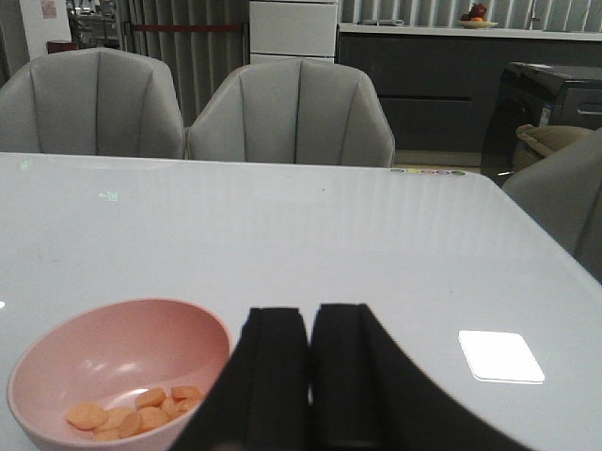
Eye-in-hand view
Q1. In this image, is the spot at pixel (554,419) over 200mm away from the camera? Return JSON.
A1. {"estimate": true}

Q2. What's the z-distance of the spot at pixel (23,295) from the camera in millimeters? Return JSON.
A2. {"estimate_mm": 465}

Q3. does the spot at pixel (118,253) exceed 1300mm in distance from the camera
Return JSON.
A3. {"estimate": false}

